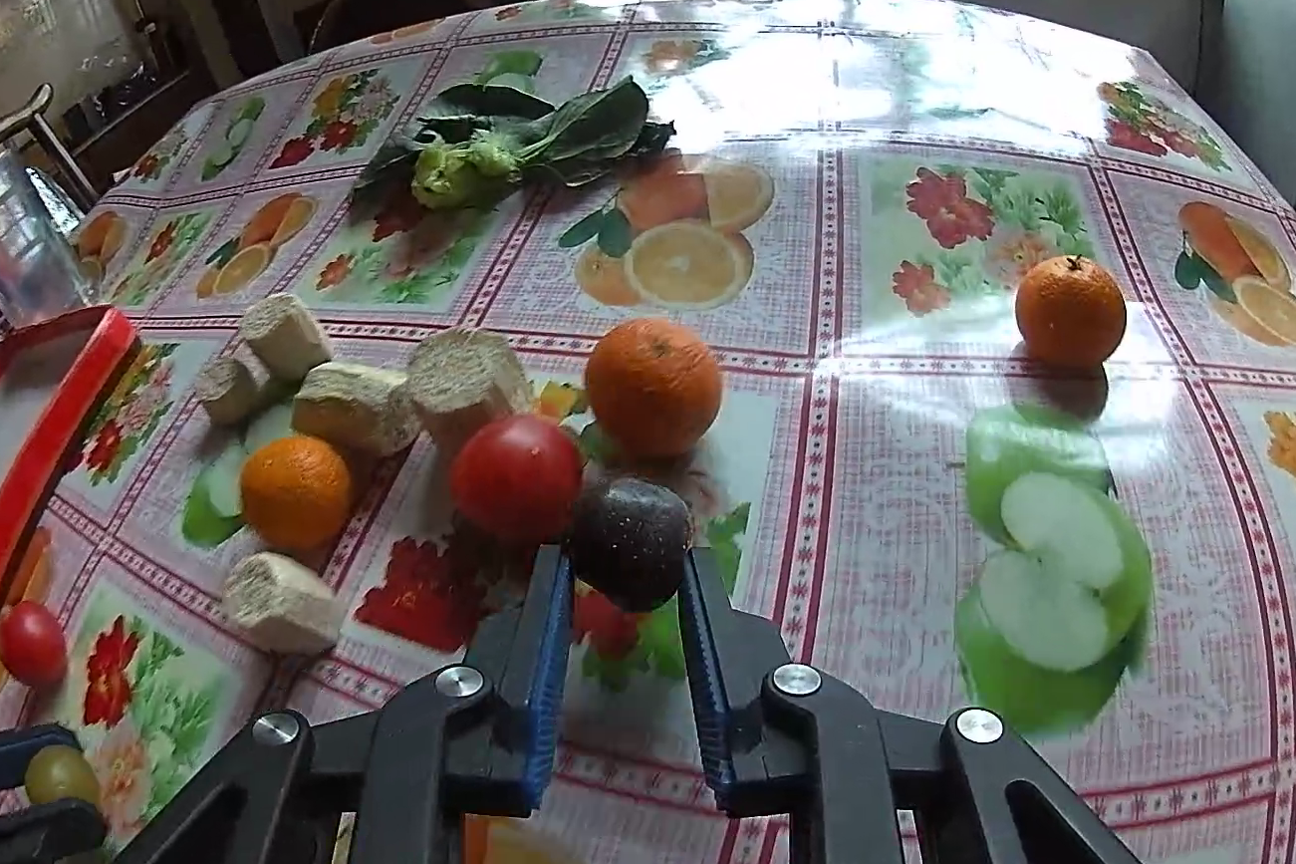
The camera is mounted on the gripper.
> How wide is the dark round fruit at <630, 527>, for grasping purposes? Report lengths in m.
Approx. 0.023 m
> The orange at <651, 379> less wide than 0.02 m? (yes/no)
No
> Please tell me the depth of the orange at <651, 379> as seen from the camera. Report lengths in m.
Approx. 0.150 m
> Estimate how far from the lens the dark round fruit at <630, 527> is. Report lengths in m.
Approx. 0.115 m
